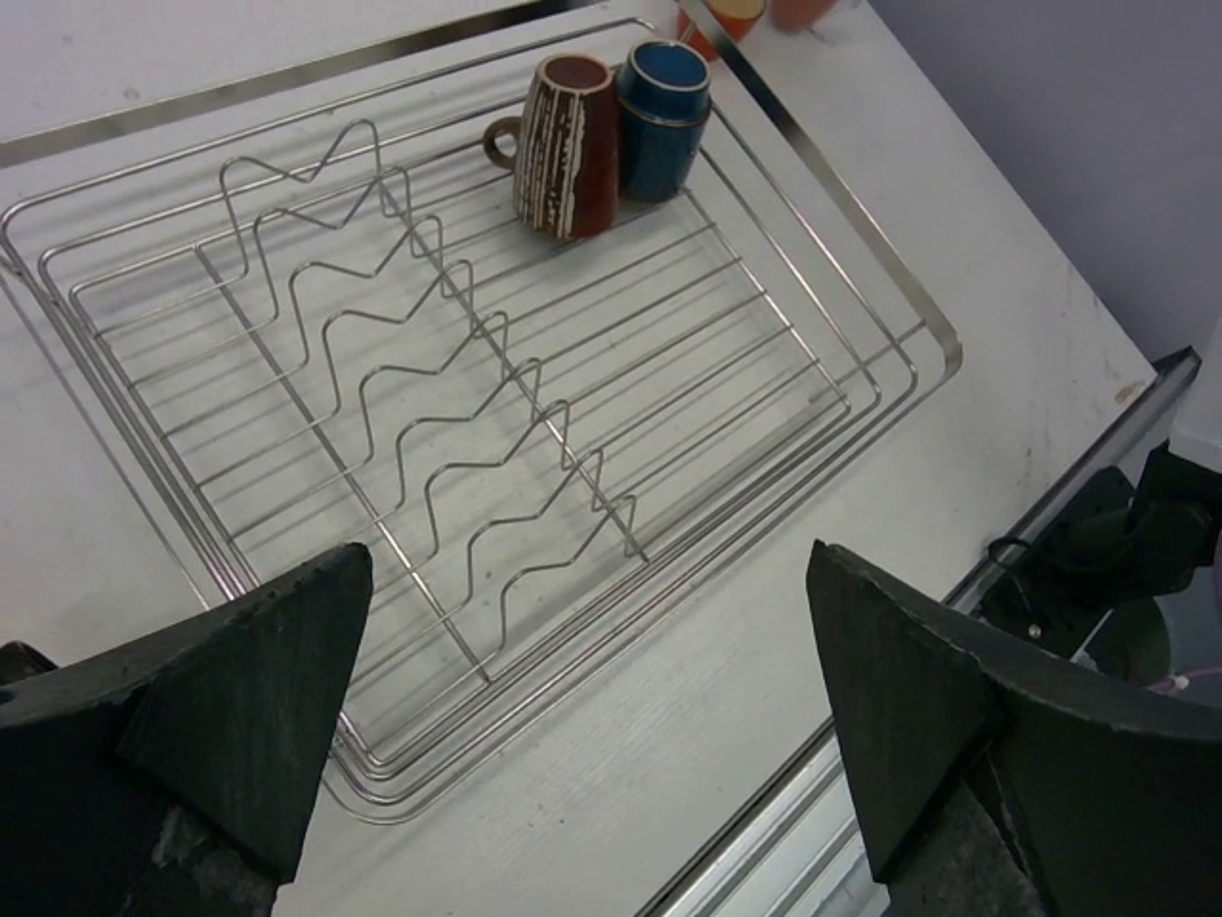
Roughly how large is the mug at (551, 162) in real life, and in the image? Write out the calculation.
Real span ≈ 9.5 cm
Edge pixels: (551, 58), (551, 235)
Apparent span = 235 - 58 = 177 px
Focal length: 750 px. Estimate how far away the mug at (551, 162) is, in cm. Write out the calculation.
Depth = focal length · real span / apparent span = 750 · 9.5 / 177 = 40.3 cm
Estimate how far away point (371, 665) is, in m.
0.37
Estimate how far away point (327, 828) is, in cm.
34.6
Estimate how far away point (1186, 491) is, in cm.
44.3
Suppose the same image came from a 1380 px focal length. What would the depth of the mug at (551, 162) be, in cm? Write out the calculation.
Depth = focal length · real span / apparent span = 1380 · 9.5 / 177 = 74.1 cm
